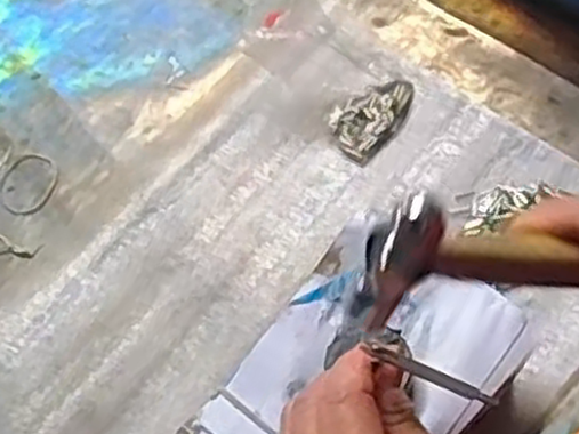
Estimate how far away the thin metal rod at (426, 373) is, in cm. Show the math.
Edges: (370, 337), (484, 407)
True size ≈ 5.1 cm
Apparent size = √((484 − 370)² + (407 − 337)²) = 134 px
Focal length ≈ 850 px
Depth = focal length × true size ÷ apparent size = 850 × 5.1 ÷ 134 = 32.4 cm
